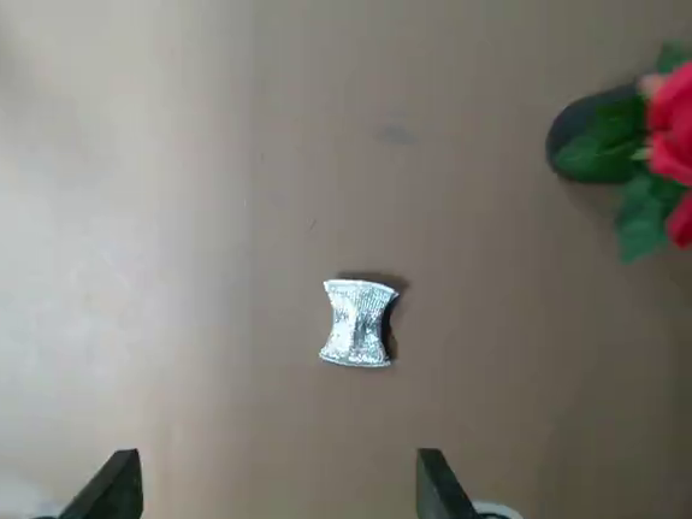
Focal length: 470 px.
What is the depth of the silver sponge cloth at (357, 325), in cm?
63.8
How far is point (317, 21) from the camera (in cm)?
54.7
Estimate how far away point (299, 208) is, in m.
0.598
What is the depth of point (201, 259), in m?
0.627
